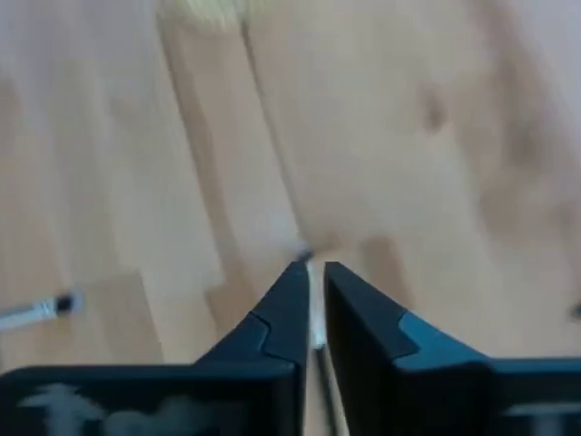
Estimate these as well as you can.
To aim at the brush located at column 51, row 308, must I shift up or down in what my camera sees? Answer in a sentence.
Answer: In the wrist camera image, pointing straight at the brush located at column 51, row 308 requires the gripper to move down.
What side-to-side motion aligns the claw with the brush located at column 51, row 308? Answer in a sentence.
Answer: The lateral offset of the brush located at column 51, row 308 from the gripper fingertips is 0.136 metres to the left.
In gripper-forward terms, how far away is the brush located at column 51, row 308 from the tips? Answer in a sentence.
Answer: To be level with the brush located at column 51, row 308, the gripper must still advance 0.083 metres.
